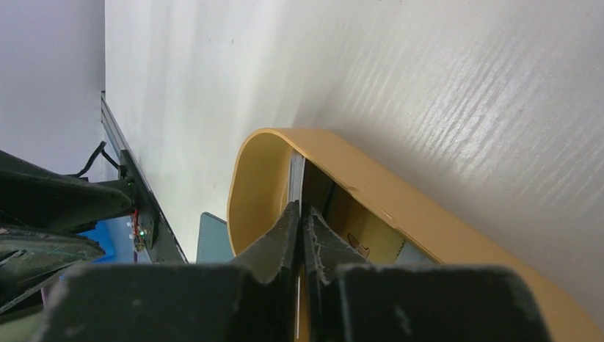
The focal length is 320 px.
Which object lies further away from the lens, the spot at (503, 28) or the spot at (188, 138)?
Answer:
spot at (188, 138)
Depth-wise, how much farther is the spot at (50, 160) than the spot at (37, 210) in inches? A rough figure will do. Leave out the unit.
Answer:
21
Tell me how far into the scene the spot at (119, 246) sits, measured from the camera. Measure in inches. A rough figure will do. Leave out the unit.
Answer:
29
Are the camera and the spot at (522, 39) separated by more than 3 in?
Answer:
Yes.
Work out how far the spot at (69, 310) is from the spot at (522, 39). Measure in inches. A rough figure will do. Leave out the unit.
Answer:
6
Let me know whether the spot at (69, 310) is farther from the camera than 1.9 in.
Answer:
No.
